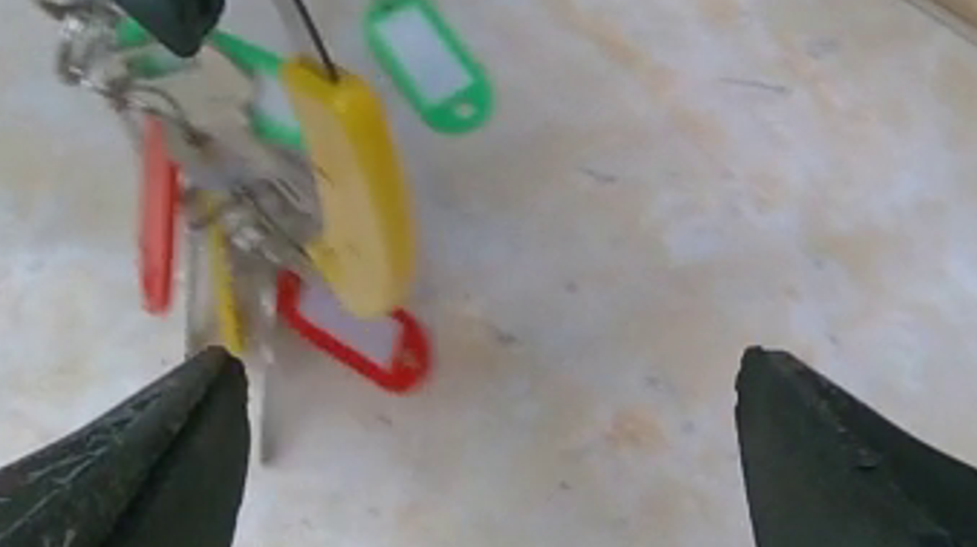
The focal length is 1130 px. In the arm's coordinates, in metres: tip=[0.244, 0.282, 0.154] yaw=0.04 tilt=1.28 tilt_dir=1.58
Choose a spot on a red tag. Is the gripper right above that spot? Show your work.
Red tag: pixel (387, 349)
Spot straight below the gripper: (451, 530)
Error right in the picture: about -0.017 m
Error up in the picture: about 0.045 m
Picture right, in the arm's axes = (cos(yaw), sin(yaw)) = (cos(0.04), sin(0.04)) = (0.999, 0.040)
Picture up, in the arm's axes = (-sin(yaw), cos(yaw)) = (-0.040, 0.999)
Move = error right * picture right + error up * picture up = -0.017 * (0.999, 0.040) + 0.045 * (-0.040, 0.999) = (-0.019, 0.044) m
New position = tip + move = (0.244, 0.282) + (-0.019, 0.044) = (0.225, 0.326) m
Length of the move = sqrt((-0.019)^2 + 0.044^2) = 0.048 m
Lined up (within 0.02 m)? 0.048 >= 0.02, so no
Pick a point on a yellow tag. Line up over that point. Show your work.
Yellow tag: pixel (361, 254)
Spot straight below the gripper: (451, 530)
Error right in the picture: about -0.018 m
Error up in the picture: about 0.016 m
Picture right, in the arm's axes = (cos(yaw), sin(yaw)) = (cos(0.04), sin(0.04)) = (0.999, 0.040)
Picture up, in the arm's axes = (-sin(yaw), cos(yaw)) = (-0.040, 0.999)
Move = error right * picture right + error up * picture up = -0.018 * (0.999, 0.040) + 0.016 * (-0.040, 0.999) = (-0.019, 0.015) m
New position = tip + move = (0.244, 0.282) + (-0.019, 0.015) = (0.225, 0.297) m
Length of the move = sqrt((-0.019)^2 + 0.015^2) = 0.024 m
Already lined up (within 0.02 m)? 0.024 >= 0.02, so no
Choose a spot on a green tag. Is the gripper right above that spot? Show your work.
Green tag: pixel (410, 38)
Spot straight below the gripper: (451, 530)
Error right in the picture: about -0.016 m
Error up in the picture: about 0.137 m
Picture right, in the arm's axes = (cos(yaw), sin(yaw)) = (cos(0.04), sin(0.04)) = (0.999, 0.040)
Picture up, in the arm's axes = (-sin(yaw), cos(yaw)) = (-0.040, 0.999)
Move = error right * picture right + error up * picture up = -0.016 * (0.999, 0.040) + 0.137 * (-0.040, 0.999) = (-0.021, 0.136) m
New position = tip + move = (0.244, 0.282) + (-0.021, 0.136) = (0.223, 0.418) m
Length of the move = sqrt((-0.021)^2 + 0.136^2) = 0.138 m
Lined up (within 0.02 m)? 0.138 >= 0.02, so no
